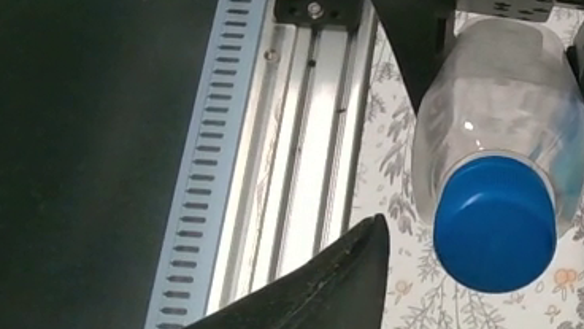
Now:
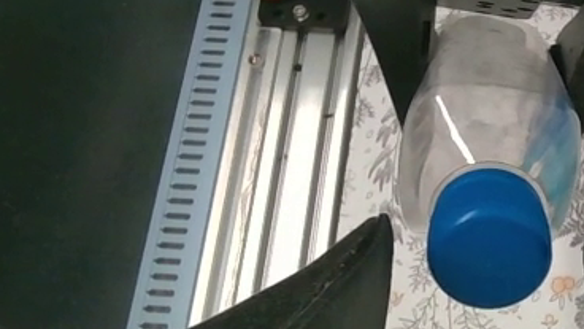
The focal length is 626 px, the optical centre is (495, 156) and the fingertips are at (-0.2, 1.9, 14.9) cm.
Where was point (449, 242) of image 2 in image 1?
[456, 226]
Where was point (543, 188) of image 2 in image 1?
[550, 177]
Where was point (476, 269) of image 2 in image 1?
[482, 253]
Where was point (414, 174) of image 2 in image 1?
[428, 166]
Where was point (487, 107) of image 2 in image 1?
[500, 100]
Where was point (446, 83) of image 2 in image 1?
[460, 78]
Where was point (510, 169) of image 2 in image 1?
[517, 157]
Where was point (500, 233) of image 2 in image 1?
[506, 218]
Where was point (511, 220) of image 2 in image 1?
[516, 204]
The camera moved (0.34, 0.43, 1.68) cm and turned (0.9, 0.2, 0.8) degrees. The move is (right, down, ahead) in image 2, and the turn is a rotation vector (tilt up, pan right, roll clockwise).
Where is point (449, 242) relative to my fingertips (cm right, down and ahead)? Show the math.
Same point in image 1: (456, 226)
Lens distortion: small
With the camera's turn undone = (456, 226) rotated by (-0.9, -0.2, -0.8) degrees = (455, 237)
Parallax in x = 455 − 449 = 6 px, too small to triangulate
Depth by eye ≈ 14.5 cm
Right of the camera = (x − centre x) × depth ÷ focal length = (449 − 495) × 14.5 ÷ 626 = -1.1 cm
Down from the camera = (y − centre y) × depth ÷ focal length = (242 − 156) × 14.5 ÷ 626 = 2.0 cm
From the fingertips = (right, down, depth) − fingertips = (-1.1, 2.0, 14.5) − (-0.2, 1.9, 14.9) = (-0.9, 0.1, -0.4) cm
Would closing now pinch that exact spot? yes
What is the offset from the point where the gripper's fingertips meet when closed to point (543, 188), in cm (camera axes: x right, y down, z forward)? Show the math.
Same point in image 1: (550, 177)
Lens distortion: small
With the camera's turn undone = (550, 177) rotated by (-0.9, -0.2, -0.8) degrees = (548, 186)
Parallax in x = 548 − 543 = 5 px, too small to triangulate
Depth by eye ≈ 17.6 cm
Right of the camera = (x − centre x) × depth ÷ focal length = (543 − 495) × 17.6 ÷ 626 = 1.3 cm
Down from the camera = (y − centre y) × depth ÷ focal length = (188 − 156) × 17.6 ÷ 626 = 0.9 cm
From the fingertips = (right, down, depth) − fingertips = (1.3, 0.9, 17.6) − (-0.2, 1.9, 14.9) = (1.5, -1.0, 2.7) cm
Would closing now pinch that exact spot? no
